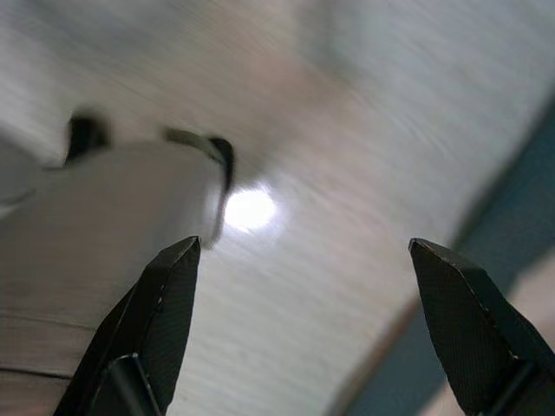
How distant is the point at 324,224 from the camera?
57.6cm

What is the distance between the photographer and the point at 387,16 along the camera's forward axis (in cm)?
50.5

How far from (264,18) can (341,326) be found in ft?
1.69

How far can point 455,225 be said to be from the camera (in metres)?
0.56

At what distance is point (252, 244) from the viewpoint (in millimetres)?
583

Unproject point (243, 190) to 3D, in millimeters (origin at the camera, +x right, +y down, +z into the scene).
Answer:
(-55, -20, 561)

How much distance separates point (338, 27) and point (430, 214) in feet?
1.05

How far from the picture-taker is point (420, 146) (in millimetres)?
540

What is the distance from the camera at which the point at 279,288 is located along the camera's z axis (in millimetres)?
602

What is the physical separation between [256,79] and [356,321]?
44.0 centimetres

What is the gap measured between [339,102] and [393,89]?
0.08 meters

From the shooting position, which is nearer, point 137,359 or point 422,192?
point 137,359

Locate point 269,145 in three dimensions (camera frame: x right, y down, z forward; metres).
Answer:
(-0.013, -0.090, 0.544)

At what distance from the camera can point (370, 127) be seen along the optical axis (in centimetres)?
53.6

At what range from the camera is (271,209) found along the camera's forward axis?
0.57 meters

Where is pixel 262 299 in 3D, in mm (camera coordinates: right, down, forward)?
(-27, 168, 607)

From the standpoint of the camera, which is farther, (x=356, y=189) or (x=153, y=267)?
(x=356, y=189)

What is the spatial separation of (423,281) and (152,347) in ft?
0.25

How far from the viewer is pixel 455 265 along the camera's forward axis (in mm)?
86

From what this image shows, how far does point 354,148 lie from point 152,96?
12.36 inches

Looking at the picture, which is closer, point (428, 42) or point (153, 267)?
point (153, 267)
